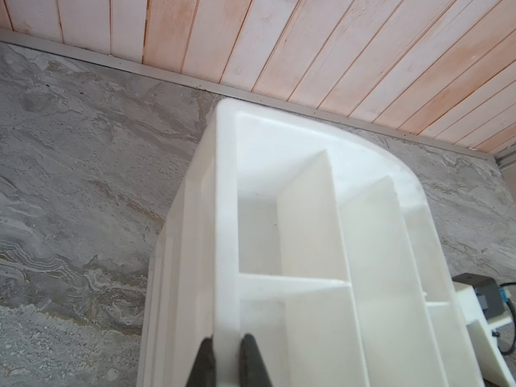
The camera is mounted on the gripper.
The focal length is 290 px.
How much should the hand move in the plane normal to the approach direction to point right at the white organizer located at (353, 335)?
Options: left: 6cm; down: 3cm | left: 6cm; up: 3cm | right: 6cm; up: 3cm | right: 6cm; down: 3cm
right: 6cm; down: 3cm
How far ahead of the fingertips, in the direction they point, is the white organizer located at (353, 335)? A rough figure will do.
3cm
